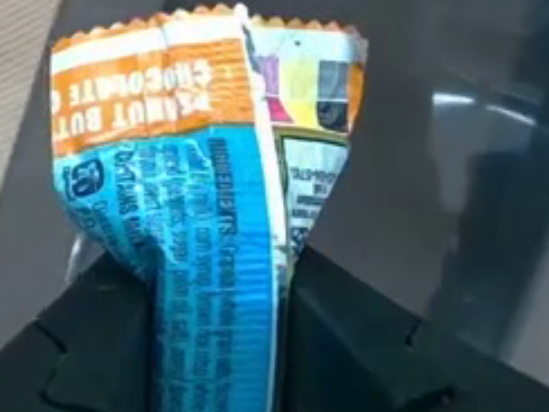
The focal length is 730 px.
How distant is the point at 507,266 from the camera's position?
0.209 m

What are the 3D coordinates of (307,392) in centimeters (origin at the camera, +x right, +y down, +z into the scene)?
(0.3, 2.1, 8.6)

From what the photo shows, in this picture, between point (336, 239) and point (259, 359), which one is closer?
point (259, 359)

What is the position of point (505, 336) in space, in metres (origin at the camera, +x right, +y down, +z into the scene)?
(0.059, 0.034, 0.210)

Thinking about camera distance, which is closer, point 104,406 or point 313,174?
point 104,406

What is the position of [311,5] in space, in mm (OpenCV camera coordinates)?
(10, -57, 209)

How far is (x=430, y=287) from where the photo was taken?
212mm

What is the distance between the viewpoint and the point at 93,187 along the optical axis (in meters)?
0.084

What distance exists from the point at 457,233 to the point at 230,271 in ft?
0.447

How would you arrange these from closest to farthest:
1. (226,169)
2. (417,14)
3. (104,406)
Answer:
1. (104,406)
2. (226,169)
3. (417,14)

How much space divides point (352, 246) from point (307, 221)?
0.125 metres

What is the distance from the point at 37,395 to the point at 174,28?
4.7cm

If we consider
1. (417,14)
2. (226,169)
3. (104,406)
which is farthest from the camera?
(417,14)

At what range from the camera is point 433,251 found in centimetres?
21.2

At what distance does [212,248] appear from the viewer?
0.277 ft

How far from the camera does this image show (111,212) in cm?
8.4

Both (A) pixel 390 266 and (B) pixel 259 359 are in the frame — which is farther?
(A) pixel 390 266

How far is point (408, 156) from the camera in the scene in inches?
8.32

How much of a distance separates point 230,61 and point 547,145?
140 mm

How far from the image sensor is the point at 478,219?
0.687 ft

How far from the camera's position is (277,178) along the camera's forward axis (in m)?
0.087

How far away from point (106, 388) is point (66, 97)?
0.039 meters
